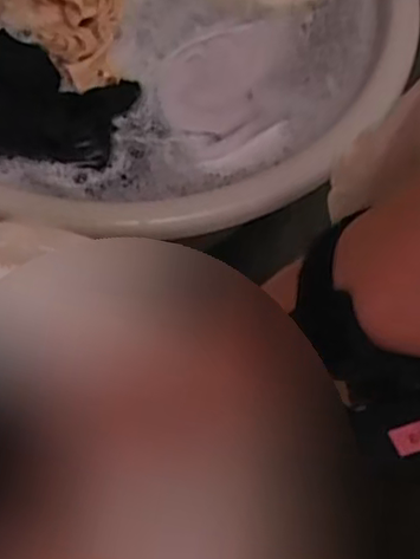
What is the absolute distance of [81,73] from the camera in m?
0.585

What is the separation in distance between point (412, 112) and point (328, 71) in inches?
11.26

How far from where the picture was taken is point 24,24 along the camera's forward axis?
610 mm

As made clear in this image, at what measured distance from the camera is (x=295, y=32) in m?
0.654

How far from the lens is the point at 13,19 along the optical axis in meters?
0.614

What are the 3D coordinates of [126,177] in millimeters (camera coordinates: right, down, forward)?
(-65, -77, 558)

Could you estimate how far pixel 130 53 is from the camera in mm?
610

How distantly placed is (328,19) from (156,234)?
0.271 meters

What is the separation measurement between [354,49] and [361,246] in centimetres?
40.0

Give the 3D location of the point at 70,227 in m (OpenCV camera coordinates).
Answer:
(-0.101, -0.037, 0.522)

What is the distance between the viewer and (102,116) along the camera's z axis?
57.2 cm

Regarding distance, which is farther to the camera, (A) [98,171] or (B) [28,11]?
(B) [28,11]

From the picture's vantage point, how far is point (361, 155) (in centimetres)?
42.3

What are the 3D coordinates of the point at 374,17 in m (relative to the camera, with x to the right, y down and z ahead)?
(0.139, -0.226, 0.668)

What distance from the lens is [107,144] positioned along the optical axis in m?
0.569

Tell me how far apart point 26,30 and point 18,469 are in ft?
1.255

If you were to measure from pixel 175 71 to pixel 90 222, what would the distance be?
167mm

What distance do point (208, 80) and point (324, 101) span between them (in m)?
0.096

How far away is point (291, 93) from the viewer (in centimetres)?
62.1
